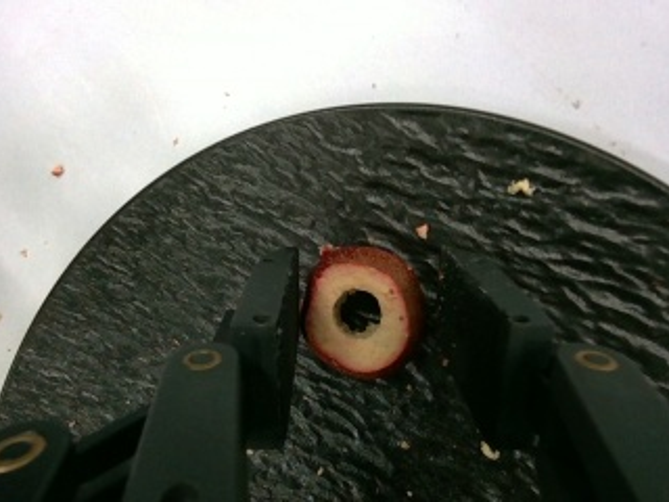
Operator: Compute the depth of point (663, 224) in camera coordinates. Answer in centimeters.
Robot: ~9.9 centimeters
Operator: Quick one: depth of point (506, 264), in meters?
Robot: ~0.110 meters
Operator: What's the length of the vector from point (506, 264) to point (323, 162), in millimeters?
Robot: ~53 millimeters
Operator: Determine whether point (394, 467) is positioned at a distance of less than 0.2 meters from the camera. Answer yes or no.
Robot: yes
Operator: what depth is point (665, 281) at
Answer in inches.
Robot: ~3.9 inches
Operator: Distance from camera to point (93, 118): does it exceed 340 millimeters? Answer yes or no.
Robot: no
